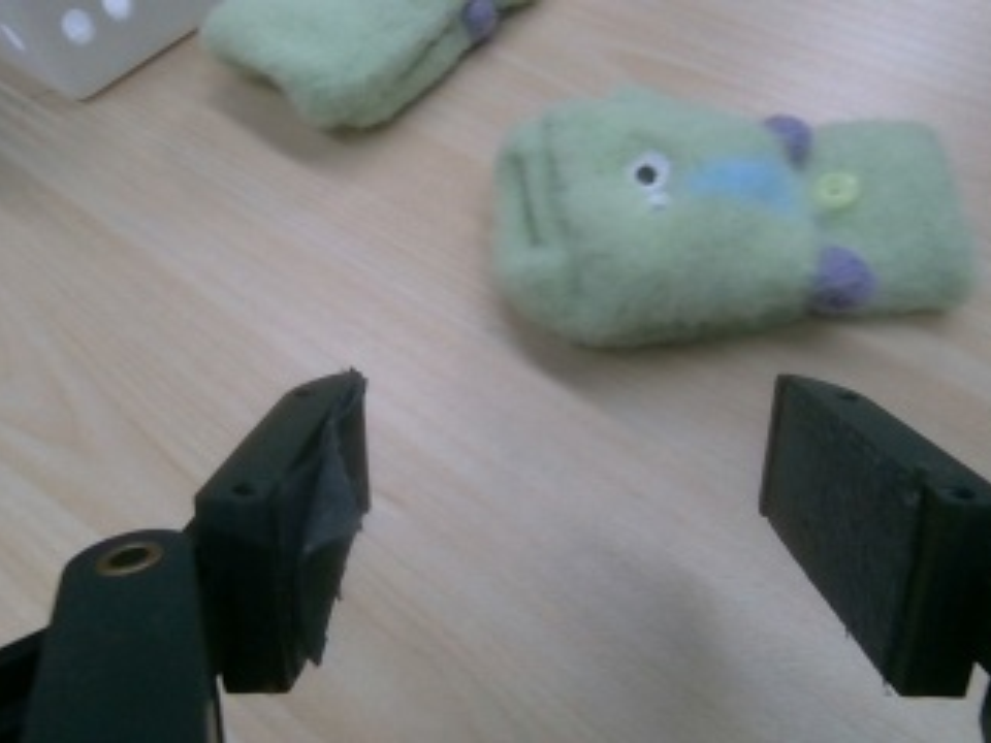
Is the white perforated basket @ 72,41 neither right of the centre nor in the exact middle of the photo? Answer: yes
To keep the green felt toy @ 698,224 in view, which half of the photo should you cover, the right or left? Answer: left
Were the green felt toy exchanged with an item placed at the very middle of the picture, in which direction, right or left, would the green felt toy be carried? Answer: left
